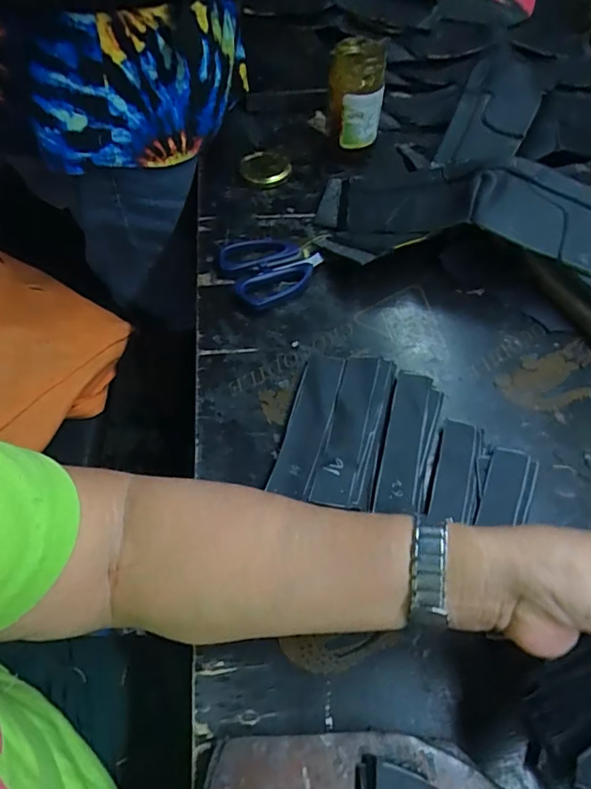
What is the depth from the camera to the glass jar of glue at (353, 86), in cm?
55.8
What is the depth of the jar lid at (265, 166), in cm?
57.9
